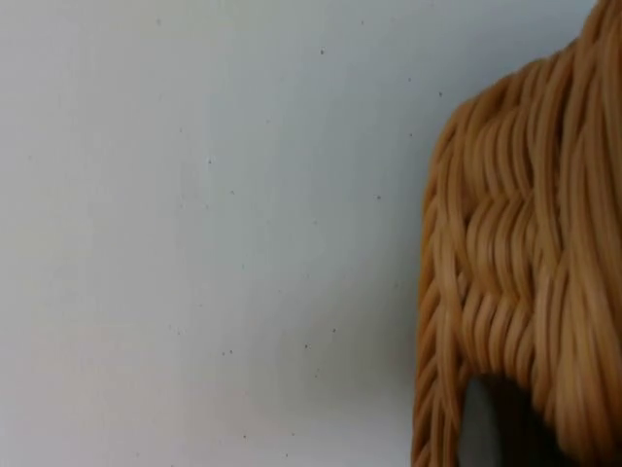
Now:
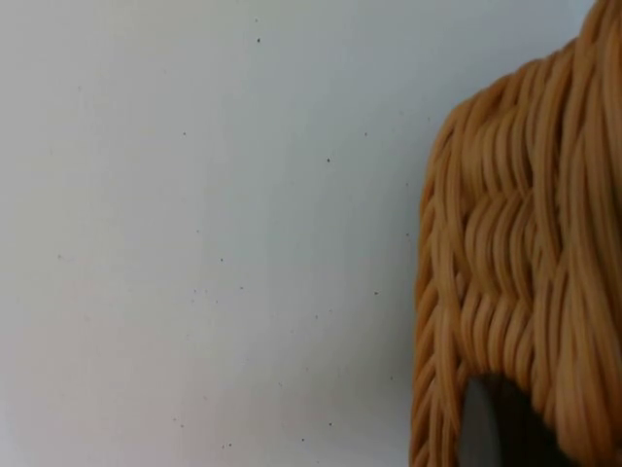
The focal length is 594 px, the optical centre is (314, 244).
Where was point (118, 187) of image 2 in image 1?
[87, 75]
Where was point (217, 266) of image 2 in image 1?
[204, 164]
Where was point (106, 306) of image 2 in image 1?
[86, 208]
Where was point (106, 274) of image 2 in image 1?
[82, 173]
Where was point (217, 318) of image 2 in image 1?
[208, 220]
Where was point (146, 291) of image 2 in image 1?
[128, 191]
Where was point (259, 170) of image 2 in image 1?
[245, 57]
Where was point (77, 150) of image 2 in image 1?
[37, 33]
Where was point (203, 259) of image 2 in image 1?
[189, 156]
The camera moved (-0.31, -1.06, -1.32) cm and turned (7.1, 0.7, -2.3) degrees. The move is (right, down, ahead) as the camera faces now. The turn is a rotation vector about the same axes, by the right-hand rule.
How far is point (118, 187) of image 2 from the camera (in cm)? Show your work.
Match in image 1: (87, 75)
Lens distortion: small
Corrected for the turn = (87, 75) rotated by (-7.1, -0.7, 2.3) degrees = (90, 143)
Shift in y = 143 - 187 = -44 px
Pixels from centre = 143 - 244 = -101 px
Depth = (focal length · move down - pixels from centre · move ahead) / shift = (594 · (-1.06) - (-101) · (-1.32)) / (-44) = (-629.64 - 133.32) / (-44) = -762.96 / (-44) = 17.3 cm
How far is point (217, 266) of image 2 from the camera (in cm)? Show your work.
Match in image 1: (204, 164)
Lens distortion: small
Corrected for the turn = (204, 164) rotated by (-7.1, -0.7, 2.3) degrees = (199, 234)
Shift in y = 234 - 266 = -32 px
Pixels from centre = 234 - 244 = -10 px
Depth = (focal length · move down - pixels from centre · move ahead) / shift = (594 · (-1.06) - (-10) · (-1.32)) / (-32) = (-629.64 - 13.2) / (-32) = -642.84 / (-32) = 20.1 cm
